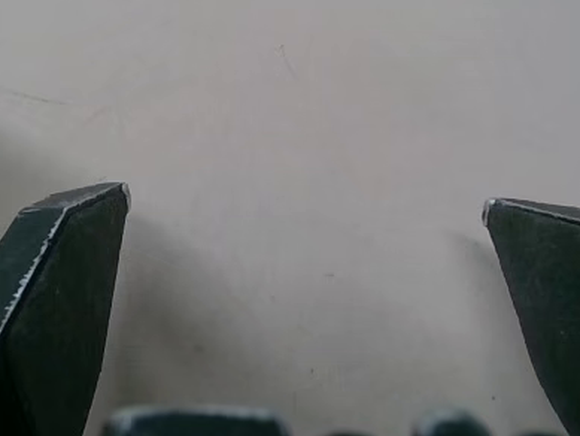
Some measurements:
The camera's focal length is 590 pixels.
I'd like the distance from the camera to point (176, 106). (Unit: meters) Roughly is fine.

It's about 0.13 m away.

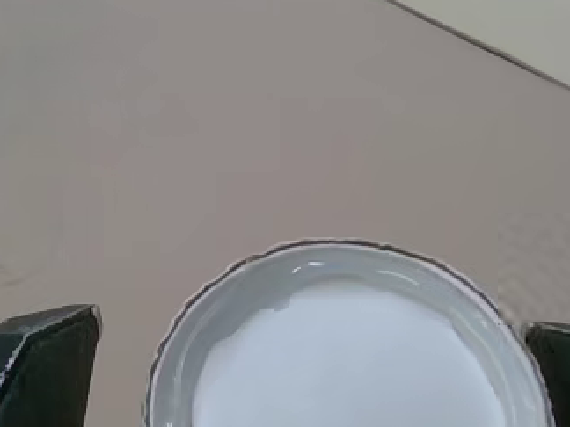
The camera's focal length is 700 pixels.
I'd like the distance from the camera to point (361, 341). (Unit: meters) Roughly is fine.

It's about 0.10 m away.

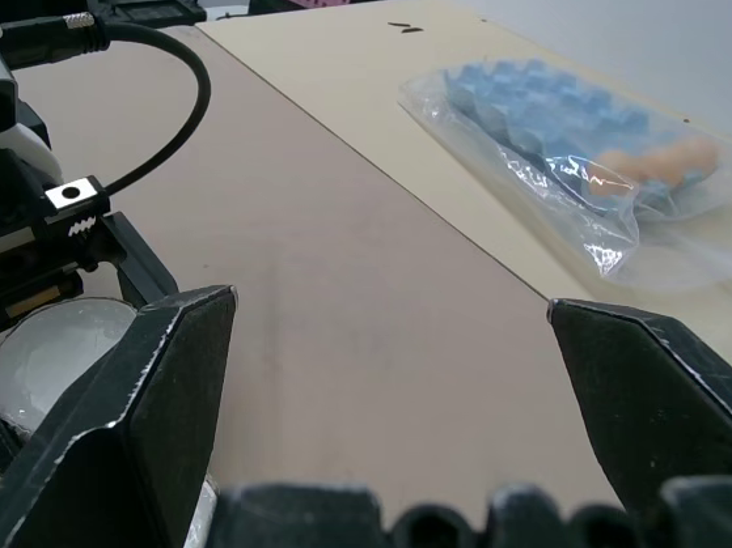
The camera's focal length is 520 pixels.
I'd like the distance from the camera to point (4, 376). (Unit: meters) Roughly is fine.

It's about 0.16 m away.

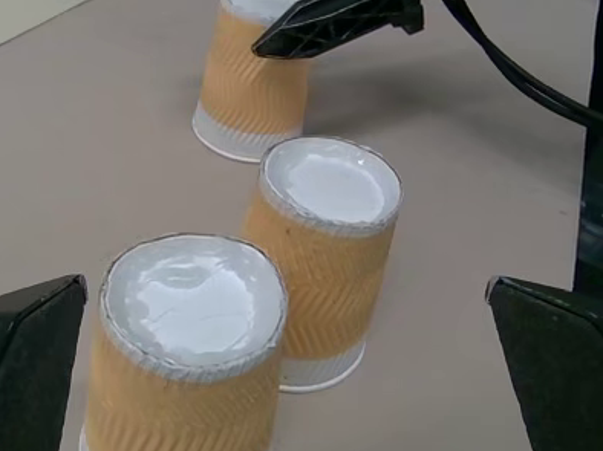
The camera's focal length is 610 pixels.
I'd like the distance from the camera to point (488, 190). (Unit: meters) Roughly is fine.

It's about 0.38 m away.

